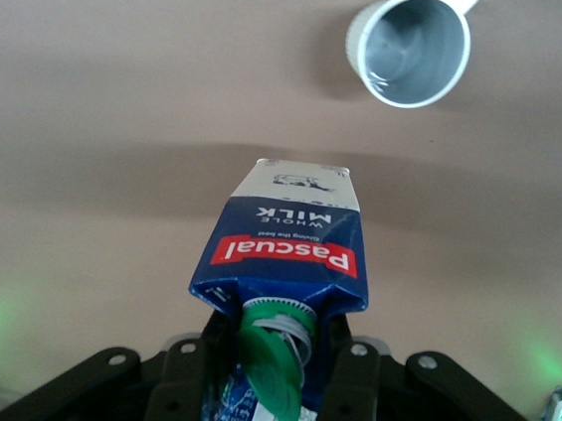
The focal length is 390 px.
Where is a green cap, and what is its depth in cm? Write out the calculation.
Pixel: (273, 366)
Edges: (239, 351), (301, 363)
Size in pixels = √((301 - 239)² + (363 - 351)²) = 63 px
Actual size ≈ 2.2 cm
Distance = focal length · actual size / size in pixels = 390 · 2.2 / 63 = 13.6 cm
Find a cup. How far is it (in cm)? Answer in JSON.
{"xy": [409, 39], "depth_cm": 36.3}
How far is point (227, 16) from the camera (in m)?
0.36
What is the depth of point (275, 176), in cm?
21.6
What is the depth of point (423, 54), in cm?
35.7
